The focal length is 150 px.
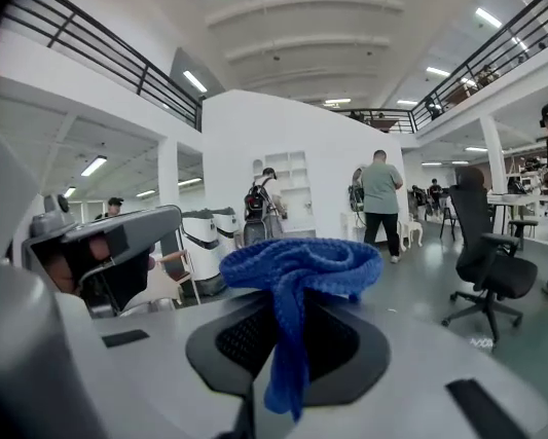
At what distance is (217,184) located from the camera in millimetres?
2887

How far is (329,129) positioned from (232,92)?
7.450ft

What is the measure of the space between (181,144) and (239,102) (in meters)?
1.436

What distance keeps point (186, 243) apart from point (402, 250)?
10.448 ft

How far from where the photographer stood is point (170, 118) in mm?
2200

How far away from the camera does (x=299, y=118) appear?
8.270ft

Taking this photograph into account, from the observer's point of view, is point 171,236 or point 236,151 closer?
point 171,236

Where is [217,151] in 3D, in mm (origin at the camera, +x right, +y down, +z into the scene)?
(-1138, -1322, 2879)

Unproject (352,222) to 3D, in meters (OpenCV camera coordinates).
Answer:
(1.193, 0.053, 2.196)

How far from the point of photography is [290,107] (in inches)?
100.35

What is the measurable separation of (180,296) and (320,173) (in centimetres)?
249.7

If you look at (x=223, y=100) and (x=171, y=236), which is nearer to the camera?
(x=171, y=236)

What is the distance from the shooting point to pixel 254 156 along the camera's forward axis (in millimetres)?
2673

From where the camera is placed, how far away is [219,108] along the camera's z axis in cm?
287.9

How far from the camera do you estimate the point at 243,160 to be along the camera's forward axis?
2726 mm

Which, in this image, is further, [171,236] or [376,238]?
[376,238]

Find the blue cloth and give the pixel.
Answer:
(297,273)

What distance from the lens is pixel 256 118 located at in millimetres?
2666
